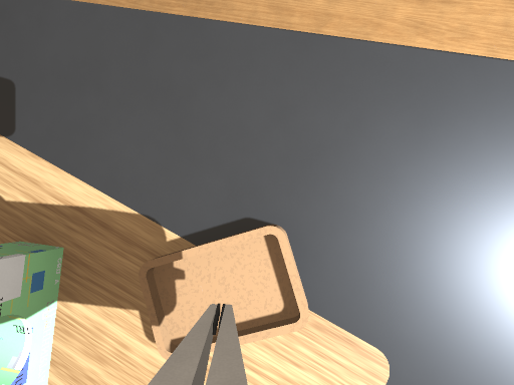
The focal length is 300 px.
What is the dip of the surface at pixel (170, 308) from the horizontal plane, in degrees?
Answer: 0
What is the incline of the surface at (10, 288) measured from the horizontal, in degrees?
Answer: 90
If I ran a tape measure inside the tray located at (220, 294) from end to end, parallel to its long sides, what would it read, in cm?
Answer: 7.4
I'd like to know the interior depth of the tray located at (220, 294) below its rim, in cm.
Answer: 0.8
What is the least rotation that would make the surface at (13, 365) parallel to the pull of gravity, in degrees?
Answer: 54
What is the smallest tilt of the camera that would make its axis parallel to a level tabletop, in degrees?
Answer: 82
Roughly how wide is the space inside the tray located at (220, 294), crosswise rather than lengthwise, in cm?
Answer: 4.6
